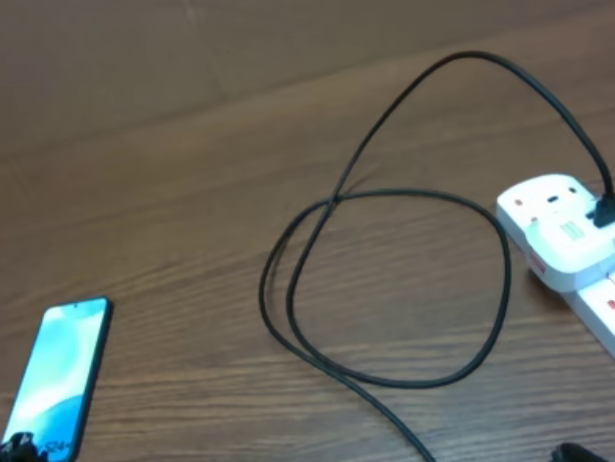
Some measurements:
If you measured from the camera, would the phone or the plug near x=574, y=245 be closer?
The plug
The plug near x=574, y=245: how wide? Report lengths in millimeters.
Approx. 60 millimeters
